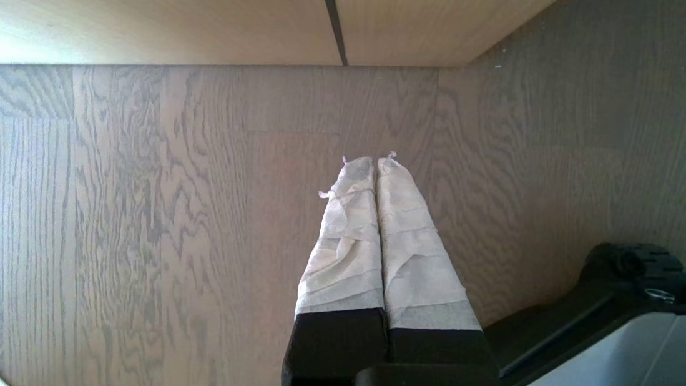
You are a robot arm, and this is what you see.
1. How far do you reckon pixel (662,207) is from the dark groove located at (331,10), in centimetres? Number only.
54.0
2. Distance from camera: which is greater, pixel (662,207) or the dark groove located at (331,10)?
pixel (662,207)
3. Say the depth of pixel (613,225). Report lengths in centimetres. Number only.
57.1
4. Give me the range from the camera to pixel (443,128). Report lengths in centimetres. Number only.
56.4
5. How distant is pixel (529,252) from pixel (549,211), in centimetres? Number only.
6.4
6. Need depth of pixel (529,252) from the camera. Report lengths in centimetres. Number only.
58.0
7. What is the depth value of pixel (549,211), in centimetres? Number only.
57.2
